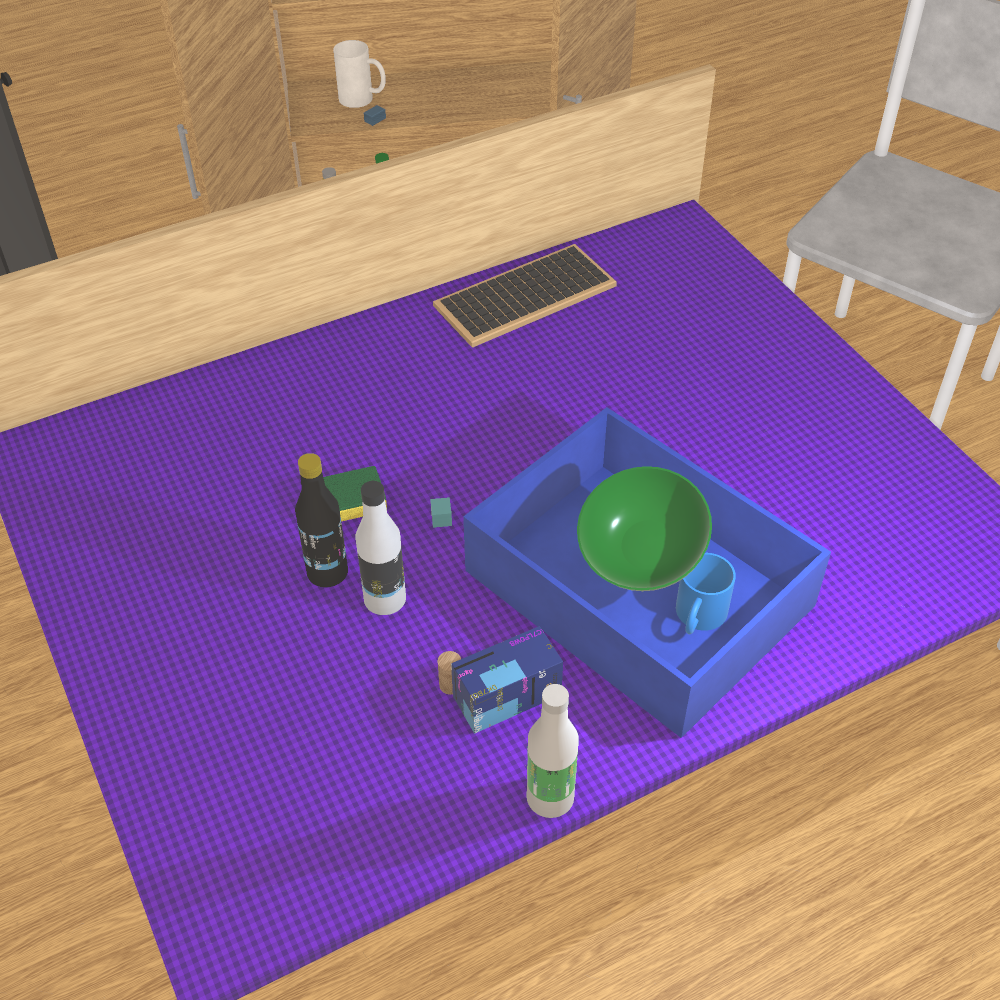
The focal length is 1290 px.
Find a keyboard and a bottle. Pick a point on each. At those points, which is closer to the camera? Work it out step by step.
Keyboard: at (523, 295), depth ≈ 225.6 cm
Bottle: at (552, 756), depth ≈ 150.3 cm
Compare the depths: 150.3 < 225.6
Answer: bottle
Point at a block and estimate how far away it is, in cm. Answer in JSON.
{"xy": [441, 512], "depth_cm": 190.8}
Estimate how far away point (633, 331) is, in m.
2.218
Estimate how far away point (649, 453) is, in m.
1.896
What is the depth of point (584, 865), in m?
2.225
